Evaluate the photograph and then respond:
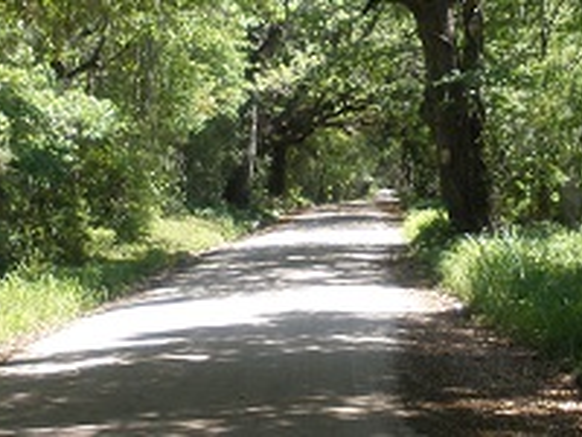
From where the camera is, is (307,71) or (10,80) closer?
(10,80)

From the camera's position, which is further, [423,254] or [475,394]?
[423,254]

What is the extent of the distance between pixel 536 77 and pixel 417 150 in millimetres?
33584

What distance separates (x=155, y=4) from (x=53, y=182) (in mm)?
8277

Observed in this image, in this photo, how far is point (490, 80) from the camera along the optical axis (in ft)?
80.2

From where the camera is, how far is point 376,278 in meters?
23.9

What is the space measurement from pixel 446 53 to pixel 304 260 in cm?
503

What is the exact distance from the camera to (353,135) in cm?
7277

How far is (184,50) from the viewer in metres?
33.7

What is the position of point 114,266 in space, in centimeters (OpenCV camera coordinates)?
(-291, 79, 2448)

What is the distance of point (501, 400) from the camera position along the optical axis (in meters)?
10.9

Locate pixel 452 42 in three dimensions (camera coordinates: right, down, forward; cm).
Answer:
(283, -309, 2602)

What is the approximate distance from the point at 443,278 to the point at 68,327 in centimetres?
686

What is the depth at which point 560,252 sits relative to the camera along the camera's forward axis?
18.2 m

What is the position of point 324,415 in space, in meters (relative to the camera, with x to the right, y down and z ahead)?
(0.22, 1.28, 9.70)

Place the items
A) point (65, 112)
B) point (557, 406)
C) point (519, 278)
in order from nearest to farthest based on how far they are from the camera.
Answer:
1. point (557, 406)
2. point (519, 278)
3. point (65, 112)

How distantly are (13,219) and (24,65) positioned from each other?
115 inches

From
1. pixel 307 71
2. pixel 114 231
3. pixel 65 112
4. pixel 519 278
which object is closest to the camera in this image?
pixel 519 278

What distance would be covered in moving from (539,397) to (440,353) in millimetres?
2597

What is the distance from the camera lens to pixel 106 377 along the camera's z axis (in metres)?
11.9

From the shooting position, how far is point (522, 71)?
24.2m

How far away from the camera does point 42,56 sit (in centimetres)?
2391

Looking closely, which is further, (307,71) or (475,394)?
(307,71)
